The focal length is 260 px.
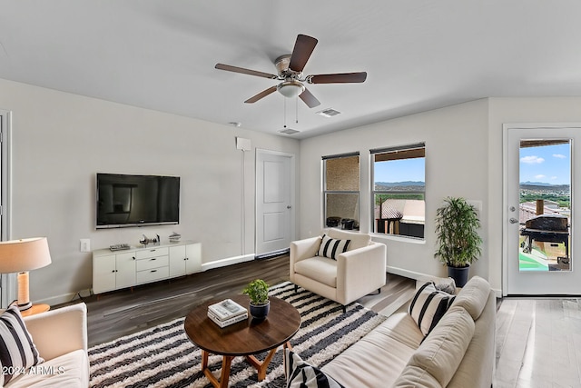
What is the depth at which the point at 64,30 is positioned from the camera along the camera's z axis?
1.93 m

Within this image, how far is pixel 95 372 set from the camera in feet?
6.16

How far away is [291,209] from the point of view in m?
5.81

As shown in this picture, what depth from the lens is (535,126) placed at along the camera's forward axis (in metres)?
3.21

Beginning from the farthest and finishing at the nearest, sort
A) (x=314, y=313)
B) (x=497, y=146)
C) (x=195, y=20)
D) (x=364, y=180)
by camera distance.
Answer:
(x=364, y=180), (x=497, y=146), (x=314, y=313), (x=195, y=20)

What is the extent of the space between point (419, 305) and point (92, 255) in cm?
373

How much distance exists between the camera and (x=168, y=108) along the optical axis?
12.3 feet

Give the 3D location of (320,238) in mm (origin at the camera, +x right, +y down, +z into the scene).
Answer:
(432, 632, 3691)

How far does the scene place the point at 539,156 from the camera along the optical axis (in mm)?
3256

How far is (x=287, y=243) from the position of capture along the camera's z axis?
18.9ft

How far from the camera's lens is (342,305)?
111 inches

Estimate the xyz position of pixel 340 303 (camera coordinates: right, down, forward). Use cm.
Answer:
(53, 115, 275)

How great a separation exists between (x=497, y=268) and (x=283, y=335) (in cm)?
305

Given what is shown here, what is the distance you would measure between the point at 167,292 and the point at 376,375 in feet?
9.64

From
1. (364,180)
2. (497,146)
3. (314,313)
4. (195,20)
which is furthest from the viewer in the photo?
(364,180)

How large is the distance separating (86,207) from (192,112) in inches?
74.5

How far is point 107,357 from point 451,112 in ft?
15.1

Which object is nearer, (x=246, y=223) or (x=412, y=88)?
(x=412, y=88)

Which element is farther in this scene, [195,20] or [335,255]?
[335,255]

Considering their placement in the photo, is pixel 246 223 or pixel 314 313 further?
pixel 246 223

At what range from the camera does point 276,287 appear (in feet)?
11.6

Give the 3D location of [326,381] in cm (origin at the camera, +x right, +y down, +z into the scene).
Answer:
(11, 60, 83)

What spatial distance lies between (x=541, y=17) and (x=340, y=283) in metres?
2.63
